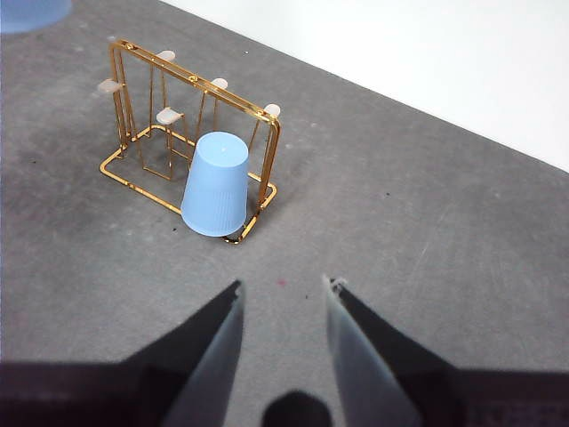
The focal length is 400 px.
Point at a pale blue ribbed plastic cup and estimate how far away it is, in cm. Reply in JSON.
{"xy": [214, 204], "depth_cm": 45.2}
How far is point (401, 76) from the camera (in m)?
0.810
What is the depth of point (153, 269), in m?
0.484
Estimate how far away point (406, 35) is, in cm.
75.2
